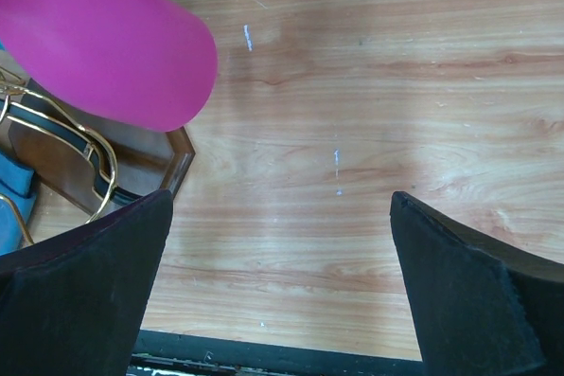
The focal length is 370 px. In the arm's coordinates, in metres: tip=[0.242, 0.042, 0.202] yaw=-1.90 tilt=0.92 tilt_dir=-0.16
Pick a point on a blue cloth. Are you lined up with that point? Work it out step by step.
Blue cloth: pixel (12, 177)
Where the gripper would land if it went straight down: (335, 181)
Offset right in the picture ~ -0.340 m
Offset up in the picture ~ 0.001 m
Picture right, in the arm's axes = (cos(yaw), sin(yaw)) = (cos(-1.90), sin(-1.90)) = (-0.323, -0.946)
Picture up, in the arm's axes = (-sin(yaw), cos(yaw)) = (0.946, -0.323)
Move = offset right * picture right + offset up * picture up = -0.340 * (-0.323, -0.946) + 0.001 * (0.946, -0.323) = (0.111, 0.321) m
Target = tip + move = (0.242, 0.042) + (0.111, 0.321) = (0.353, 0.363) m
Distance to move = sqrt(0.111**2 + 0.321**2) = 0.340 m
Lined up (within 0.02 m)? 0.340 >= 0.02, so no
